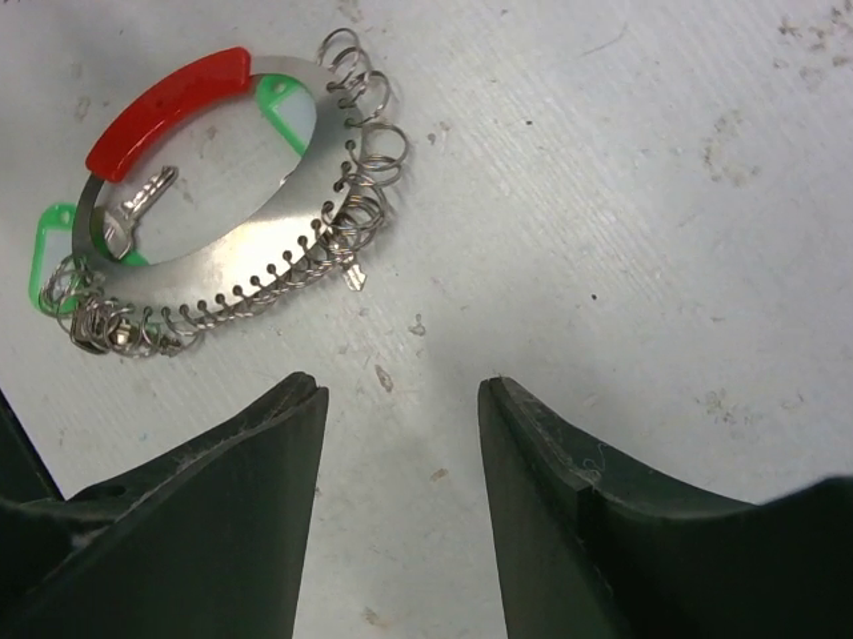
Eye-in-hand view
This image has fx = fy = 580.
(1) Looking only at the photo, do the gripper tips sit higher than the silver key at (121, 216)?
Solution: no
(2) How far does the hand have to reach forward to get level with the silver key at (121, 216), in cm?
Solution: 10.9 cm
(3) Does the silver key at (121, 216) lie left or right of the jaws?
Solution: left
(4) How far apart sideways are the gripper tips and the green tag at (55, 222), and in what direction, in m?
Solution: 0.152 m to the left
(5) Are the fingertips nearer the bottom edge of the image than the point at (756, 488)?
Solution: no
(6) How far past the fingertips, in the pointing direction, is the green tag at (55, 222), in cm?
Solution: 11.2 cm
